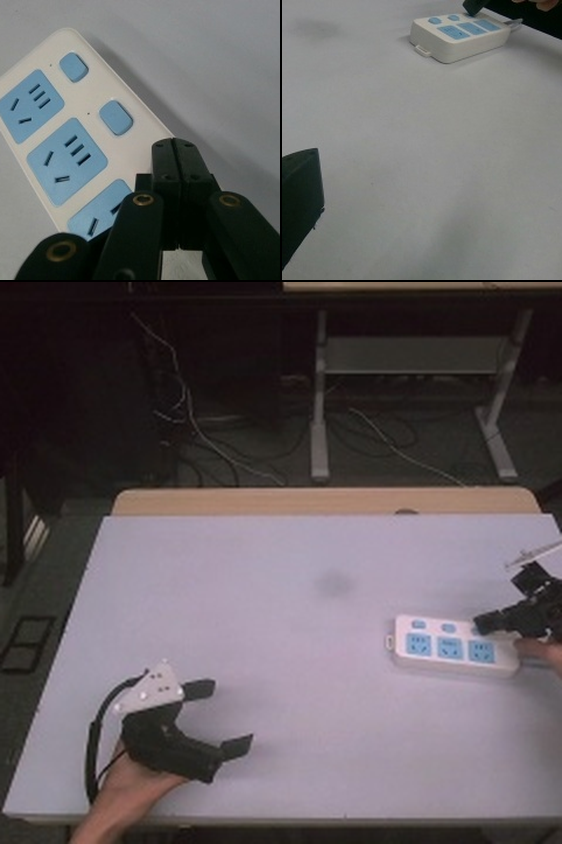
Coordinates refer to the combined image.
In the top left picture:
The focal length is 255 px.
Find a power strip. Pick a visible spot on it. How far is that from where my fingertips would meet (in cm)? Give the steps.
Where the fingertips would meet: at (165, 154), depth: about 11.2 cm
Power strip: at (56, 140), depth: about 13.0 cm
Forward = object depth - fingertip depth = 13.0 - 11.2 = 1.8 cm
Right of the fingertips: about -5.4 cm
Down from the fingertips: about -0.6 cm
Straight-line distance = sqrt(forward^2 + right^2 + down^2) = sqrt(1.8^2 + (-5.4)^2 + (-0.6)^2) = 5.7 cm
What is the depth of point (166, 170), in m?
0.08
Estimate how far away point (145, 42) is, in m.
0.17
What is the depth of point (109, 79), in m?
0.13
